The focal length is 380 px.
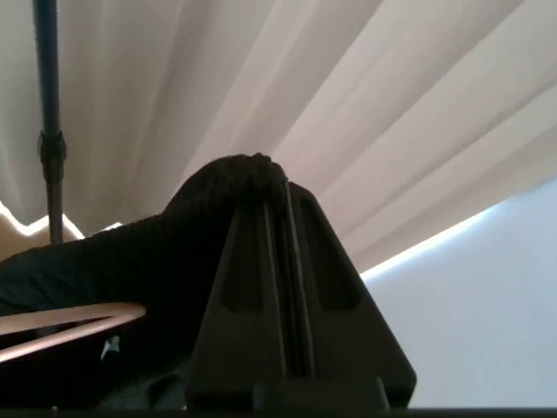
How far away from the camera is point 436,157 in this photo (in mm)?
924

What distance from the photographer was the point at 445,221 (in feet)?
3.833

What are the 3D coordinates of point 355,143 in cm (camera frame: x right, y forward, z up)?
(17.2, 87.8, 14.8)

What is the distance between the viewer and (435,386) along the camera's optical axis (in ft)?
3.629

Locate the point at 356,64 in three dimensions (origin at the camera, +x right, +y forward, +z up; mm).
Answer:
(138, 693, 257)

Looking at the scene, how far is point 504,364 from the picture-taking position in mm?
957

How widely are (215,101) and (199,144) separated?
13.2 centimetres

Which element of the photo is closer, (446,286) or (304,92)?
(304,92)

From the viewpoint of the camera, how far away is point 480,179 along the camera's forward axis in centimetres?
100.5

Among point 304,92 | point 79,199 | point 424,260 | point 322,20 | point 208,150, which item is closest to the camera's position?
point 322,20

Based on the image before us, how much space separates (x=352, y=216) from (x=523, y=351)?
0.522 metres

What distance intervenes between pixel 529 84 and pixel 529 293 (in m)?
0.494

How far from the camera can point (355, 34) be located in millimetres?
638

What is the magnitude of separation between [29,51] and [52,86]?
0.361 metres

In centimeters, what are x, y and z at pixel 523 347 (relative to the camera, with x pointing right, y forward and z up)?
(56.7, 92.7, -32.2)

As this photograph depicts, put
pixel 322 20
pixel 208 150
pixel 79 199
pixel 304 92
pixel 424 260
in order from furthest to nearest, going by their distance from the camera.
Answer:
1. pixel 424 260
2. pixel 79 199
3. pixel 208 150
4. pixel 304 92
5. pixel 322 20

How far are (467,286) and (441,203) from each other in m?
0.238

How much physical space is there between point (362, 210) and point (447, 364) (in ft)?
1.581

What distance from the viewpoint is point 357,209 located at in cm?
113.2

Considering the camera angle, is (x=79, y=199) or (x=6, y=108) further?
(x=79, y=199)

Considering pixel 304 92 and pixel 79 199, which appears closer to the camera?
pixel 304 92

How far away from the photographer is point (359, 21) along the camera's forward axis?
621 millimetres

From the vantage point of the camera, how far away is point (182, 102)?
0.790 metres
